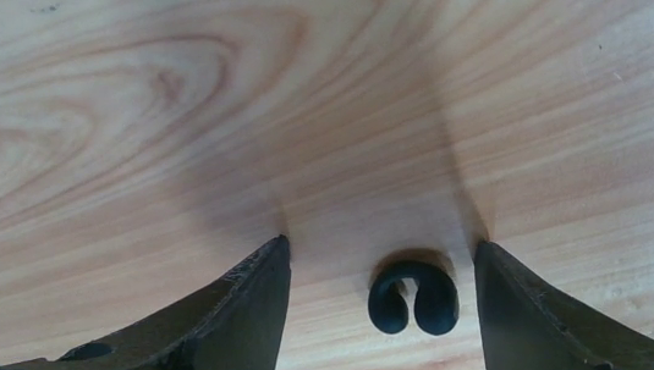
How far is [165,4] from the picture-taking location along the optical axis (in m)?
0.12

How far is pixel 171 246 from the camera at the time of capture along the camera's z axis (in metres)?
0.16

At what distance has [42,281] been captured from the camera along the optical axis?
0.18 metres

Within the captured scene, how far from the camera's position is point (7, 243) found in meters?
0.17

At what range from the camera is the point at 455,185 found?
0.443 feet

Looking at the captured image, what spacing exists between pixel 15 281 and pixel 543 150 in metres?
0.16

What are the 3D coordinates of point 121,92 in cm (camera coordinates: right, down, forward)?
(-4.8, -2.2, 13.2)

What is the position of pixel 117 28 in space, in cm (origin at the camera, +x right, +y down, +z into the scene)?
(-4.6, -3.5, 12.3)

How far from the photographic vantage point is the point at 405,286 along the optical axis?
156 mm

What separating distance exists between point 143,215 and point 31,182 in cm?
3.0

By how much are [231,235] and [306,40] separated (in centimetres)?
6.3

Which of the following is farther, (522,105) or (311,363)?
(311,363)

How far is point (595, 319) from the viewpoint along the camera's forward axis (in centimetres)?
8.7

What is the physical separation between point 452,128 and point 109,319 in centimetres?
13.1

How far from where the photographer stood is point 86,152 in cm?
14.4

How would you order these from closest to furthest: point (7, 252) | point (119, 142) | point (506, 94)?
point (506, 94) < point (119, 142) < point (7, 252)

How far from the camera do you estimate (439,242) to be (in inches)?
5.78

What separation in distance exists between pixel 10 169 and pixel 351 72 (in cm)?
9.6

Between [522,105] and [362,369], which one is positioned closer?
[522,105]

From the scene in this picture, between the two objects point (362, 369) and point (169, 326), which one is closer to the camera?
point (169, 326)

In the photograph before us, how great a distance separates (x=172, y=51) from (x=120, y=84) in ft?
0.06

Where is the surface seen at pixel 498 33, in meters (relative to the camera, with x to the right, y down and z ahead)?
(0.037, -0.033, 0.111)

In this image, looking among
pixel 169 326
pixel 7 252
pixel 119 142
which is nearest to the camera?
pixel 169 326
